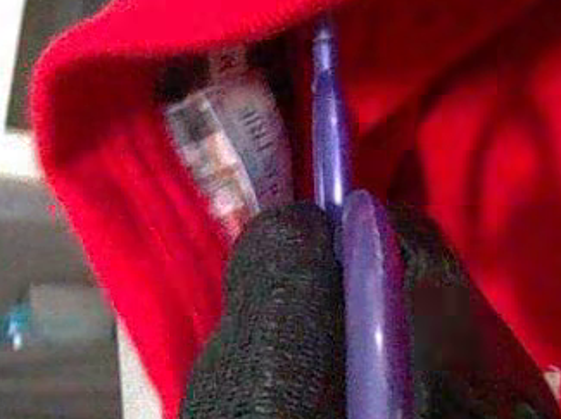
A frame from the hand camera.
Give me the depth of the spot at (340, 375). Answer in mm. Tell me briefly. The range from the camera to the spot at (340, 375) is 65 millimeters.
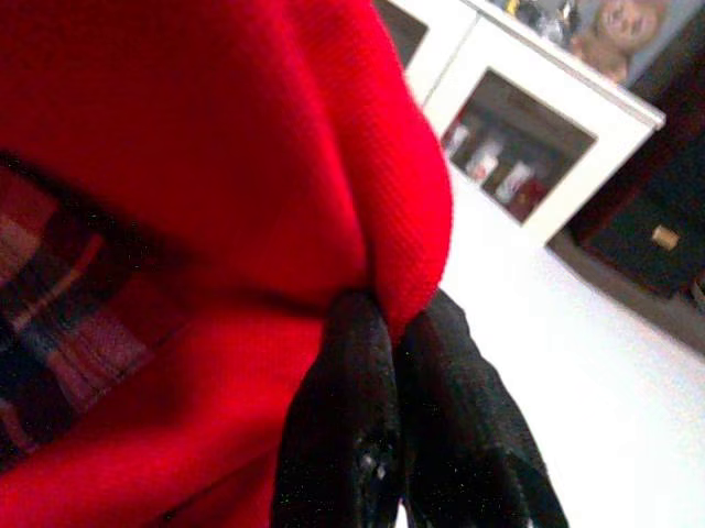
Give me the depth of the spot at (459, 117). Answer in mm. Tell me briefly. The range from the camera to the spot at (459, 117) is 877 millimeters.
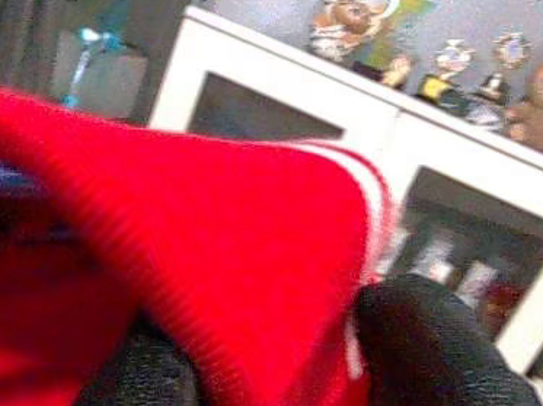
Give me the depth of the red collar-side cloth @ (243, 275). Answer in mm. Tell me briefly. The range from the camera to the red collar-side cloth @ (243, 275) is 75 millimeters.
